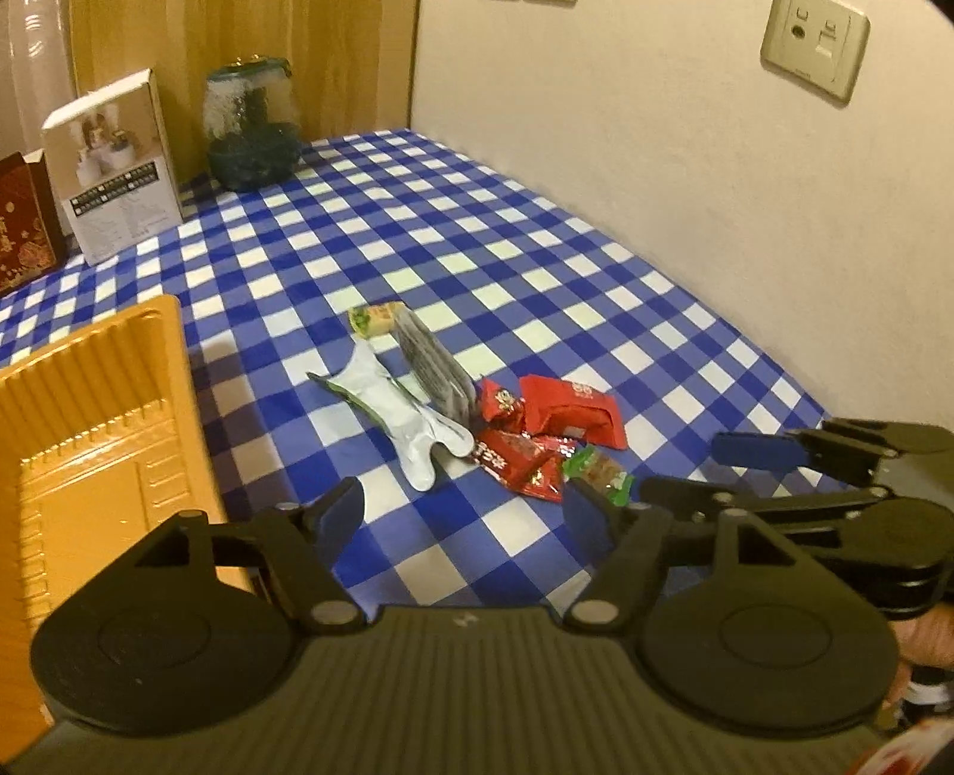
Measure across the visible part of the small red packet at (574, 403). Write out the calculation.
Real span ≈ 3.4 cm
Endpoints: (569, 436), (578, 383)
Span in pixels = sqrt((578 - 569)^2 + (436 - 383)^2) = 54 px
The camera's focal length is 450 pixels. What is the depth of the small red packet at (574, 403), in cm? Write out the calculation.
Depth = focal length * real span / span in pixels = 450 * 3.4 / 54 = 28.3 cm
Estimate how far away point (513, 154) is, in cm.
52.5
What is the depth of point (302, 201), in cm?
46.3
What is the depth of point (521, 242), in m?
0.433
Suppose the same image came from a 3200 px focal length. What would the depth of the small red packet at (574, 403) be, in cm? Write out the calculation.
Depth = focal length * real span / span in pixels = 3200 * 3.4 / 54 = 201.5 cm
